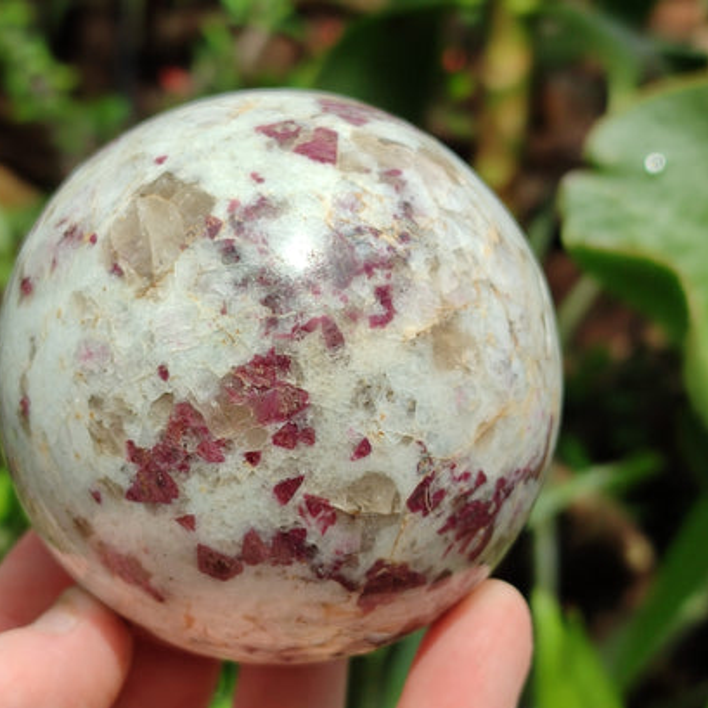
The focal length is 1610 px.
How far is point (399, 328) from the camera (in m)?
0.209
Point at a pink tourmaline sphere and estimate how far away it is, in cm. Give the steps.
Position in the image: (276, 376)
Opposite edges: (182, 111), (374, 646)
Size in pixels = √((374 − 182)² + (646 − 111)²) = 568 px
Actual size ≈ 7.5 cm
Depth = focal length × actual size ÷ size in pixels = 1610 × 7.5 ÷ 568 = 21.3 cm
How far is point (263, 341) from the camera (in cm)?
20.6
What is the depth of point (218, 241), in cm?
21.0
